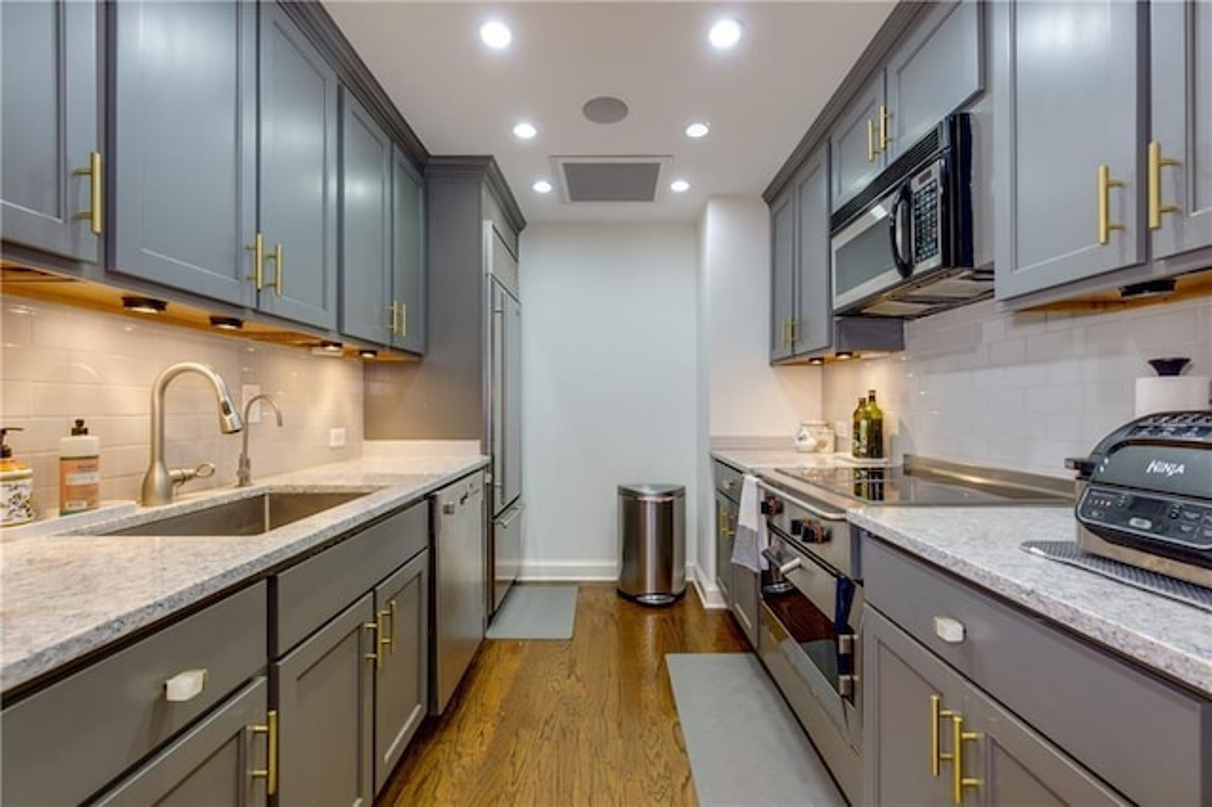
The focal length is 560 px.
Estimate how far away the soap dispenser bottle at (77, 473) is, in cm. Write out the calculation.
Endpoints: (79, 418), (79, 512)
Real span ≈ 20.9 cm
Span in the image = 512 − 418 = 94 px
Depth = focal length × real span / span in the image = 560 × 20.9 / 94 = 124.5 cm
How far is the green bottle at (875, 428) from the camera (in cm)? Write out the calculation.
Endpoints: (872, 390), (875, 459)
Real span ≈ 32.2 cm
Span in the image = √((875 − 872)² + (459 − 390)²) = 69 px
Depth = focal length × real span / span in the image = 560 × 32.2 / 69 = 261.3 cm
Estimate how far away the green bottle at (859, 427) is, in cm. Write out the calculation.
Endpoints: (859, 397), (858, 458)
Real span ≈ 29.6 cm
Span in the image = √((859 − 858)² + (458 − 397)²) = 61 px
Depth = focal length × real span / span in the image = 560 × 29.6 / 61 = 271.7 cm
